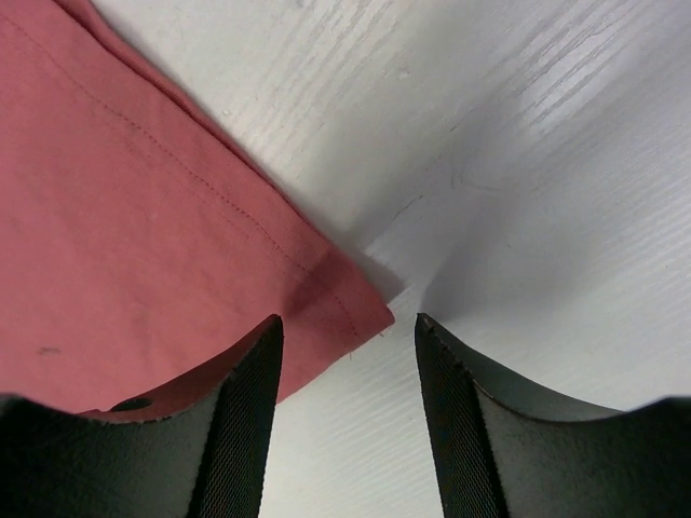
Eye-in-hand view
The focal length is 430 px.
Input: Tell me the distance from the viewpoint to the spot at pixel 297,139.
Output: 126 mm
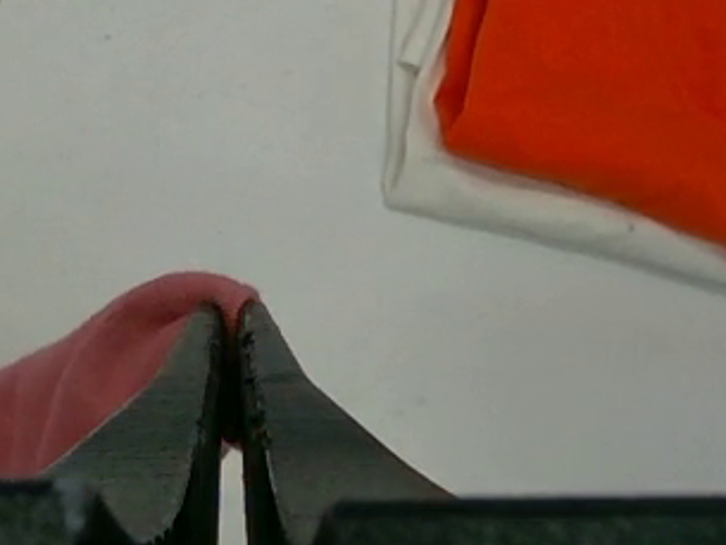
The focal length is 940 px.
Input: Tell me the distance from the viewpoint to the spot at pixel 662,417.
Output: 566 mm
